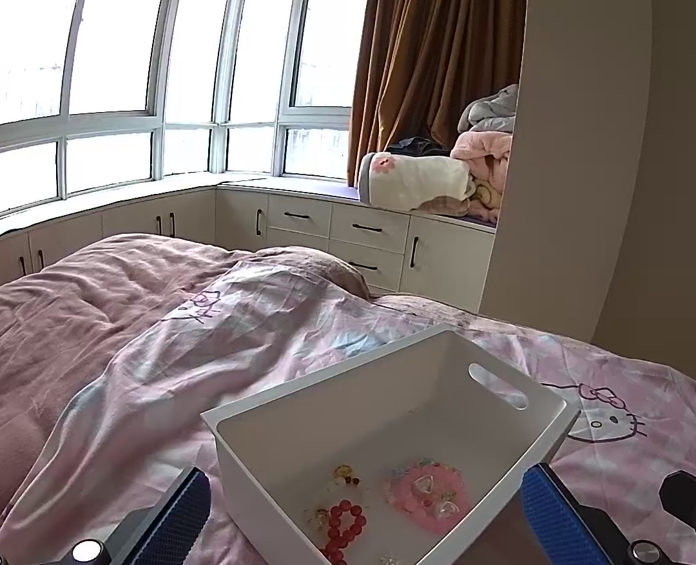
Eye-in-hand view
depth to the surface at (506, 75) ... 1700 millimetres.
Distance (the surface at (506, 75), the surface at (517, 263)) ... 1195 millimetres.
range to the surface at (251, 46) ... 2422 millimetres.
